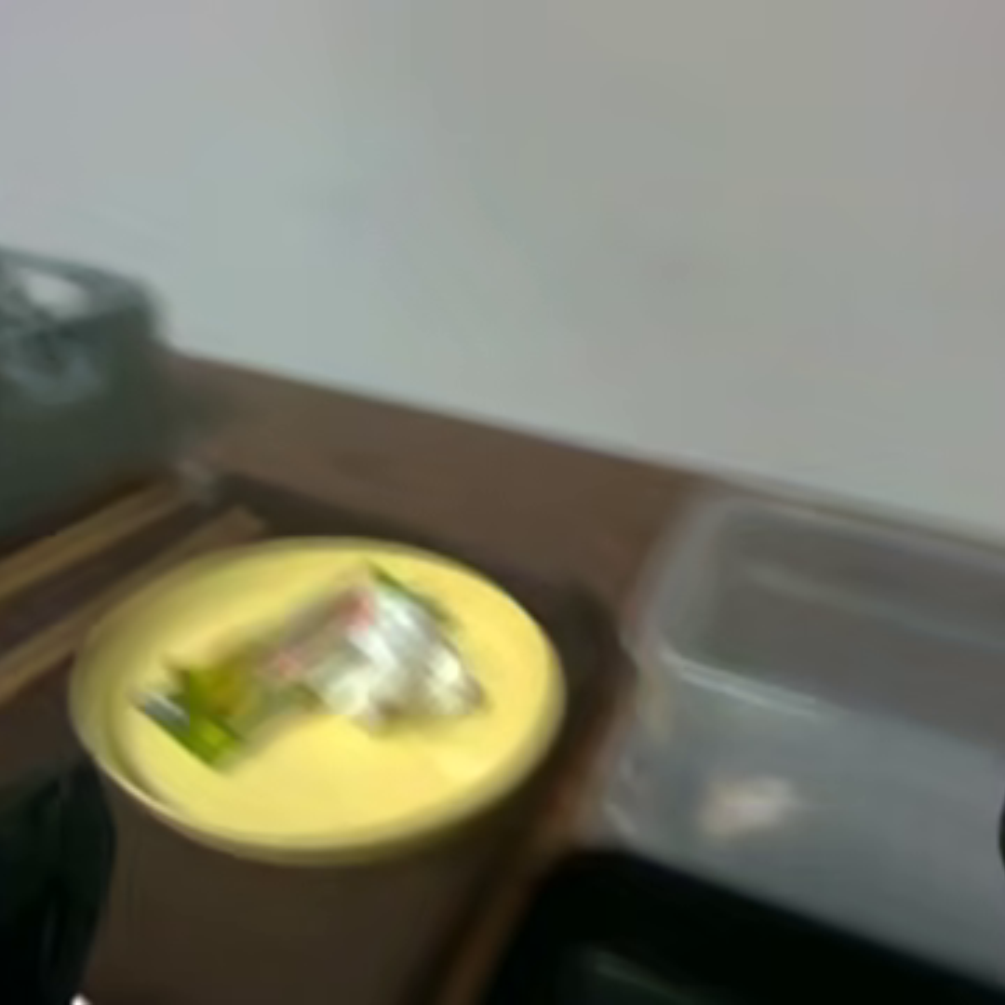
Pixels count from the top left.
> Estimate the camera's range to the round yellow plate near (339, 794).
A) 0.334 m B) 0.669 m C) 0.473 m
A
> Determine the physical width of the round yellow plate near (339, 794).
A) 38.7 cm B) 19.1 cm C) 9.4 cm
B
